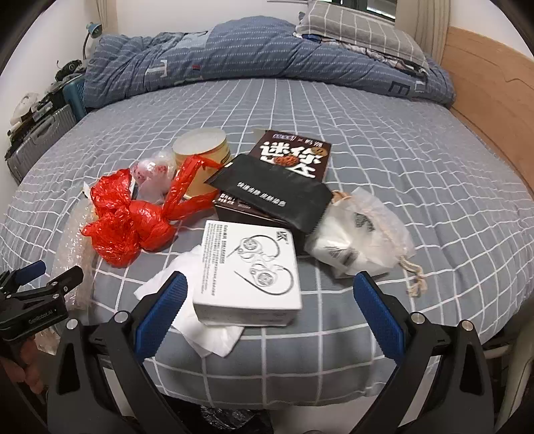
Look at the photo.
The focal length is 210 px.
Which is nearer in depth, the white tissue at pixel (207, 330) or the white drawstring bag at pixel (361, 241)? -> The white tissue
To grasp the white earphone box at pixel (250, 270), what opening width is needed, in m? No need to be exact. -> 0.07 meters
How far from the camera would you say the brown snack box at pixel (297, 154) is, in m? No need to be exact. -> 0.23 meters
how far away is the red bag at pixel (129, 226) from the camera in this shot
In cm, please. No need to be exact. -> 18 centimeters
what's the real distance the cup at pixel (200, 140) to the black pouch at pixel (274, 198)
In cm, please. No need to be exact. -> 12 centimeters
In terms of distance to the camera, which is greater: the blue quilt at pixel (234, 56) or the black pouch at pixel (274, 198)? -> The blue quilt
